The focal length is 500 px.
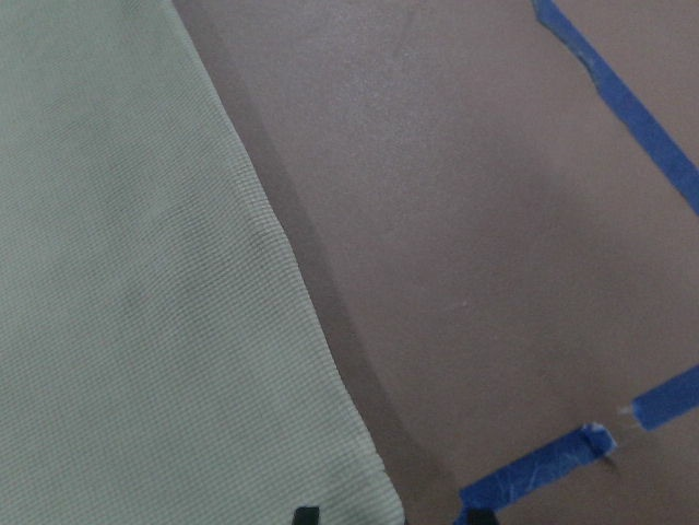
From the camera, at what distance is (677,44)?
18.6 centimetres

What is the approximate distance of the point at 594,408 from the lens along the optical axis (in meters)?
0.156

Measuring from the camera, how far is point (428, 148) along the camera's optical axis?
0.637 ft

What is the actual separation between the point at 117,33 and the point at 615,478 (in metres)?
0.275

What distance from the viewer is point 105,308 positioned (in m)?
0.200

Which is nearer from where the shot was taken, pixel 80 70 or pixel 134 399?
pixel 134 399

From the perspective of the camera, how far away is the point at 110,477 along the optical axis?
0.178 meters

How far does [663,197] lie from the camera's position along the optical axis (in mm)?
171

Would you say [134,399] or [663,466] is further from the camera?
[134,399]

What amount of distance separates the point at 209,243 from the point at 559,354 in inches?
5.25

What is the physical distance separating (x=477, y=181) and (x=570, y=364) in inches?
2.80

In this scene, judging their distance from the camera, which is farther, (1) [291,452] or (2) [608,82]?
(2) [608,82]

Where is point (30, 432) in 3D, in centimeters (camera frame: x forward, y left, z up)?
(19.0, 12.1, -6.5)

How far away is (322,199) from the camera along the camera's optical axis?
0.196m

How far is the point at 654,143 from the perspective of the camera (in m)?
0.177

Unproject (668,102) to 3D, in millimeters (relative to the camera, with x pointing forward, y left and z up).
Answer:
(180, -114, 57)

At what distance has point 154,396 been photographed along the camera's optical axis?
184mm

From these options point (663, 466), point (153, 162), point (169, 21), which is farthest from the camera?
point (169, 21)

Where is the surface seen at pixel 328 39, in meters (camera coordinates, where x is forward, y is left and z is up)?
(0.219, 0.010, 0.096)

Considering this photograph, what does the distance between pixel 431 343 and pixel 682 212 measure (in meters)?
0.094

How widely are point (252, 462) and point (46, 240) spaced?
133 millimetres

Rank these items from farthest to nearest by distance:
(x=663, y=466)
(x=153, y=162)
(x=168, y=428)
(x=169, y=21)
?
(x=169, y=21)
(x=153, y=162)
(x=168, y=428)
(x=663, y=466)

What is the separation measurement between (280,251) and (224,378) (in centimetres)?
5.0
